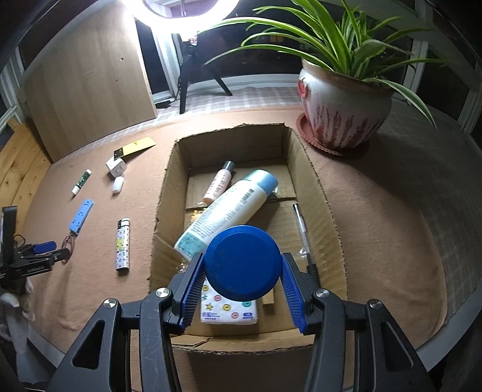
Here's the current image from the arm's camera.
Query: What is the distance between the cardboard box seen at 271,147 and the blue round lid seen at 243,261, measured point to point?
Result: approx. 21.1 cm
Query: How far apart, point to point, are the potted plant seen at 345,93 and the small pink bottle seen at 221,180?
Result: approx. 20.8 cm
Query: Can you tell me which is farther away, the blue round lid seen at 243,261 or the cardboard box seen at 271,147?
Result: the cardboard box
